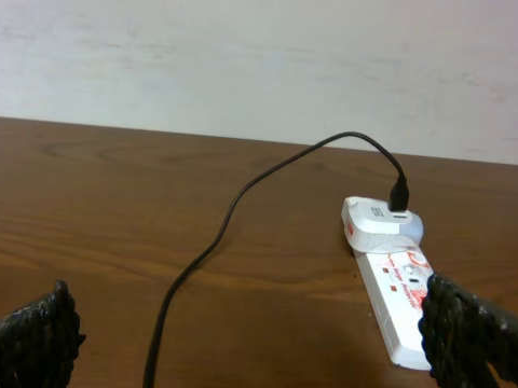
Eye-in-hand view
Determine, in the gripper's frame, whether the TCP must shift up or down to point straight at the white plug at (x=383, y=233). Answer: down
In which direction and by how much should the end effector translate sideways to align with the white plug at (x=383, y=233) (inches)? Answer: 5.1 right
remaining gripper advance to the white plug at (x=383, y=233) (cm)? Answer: 21.0
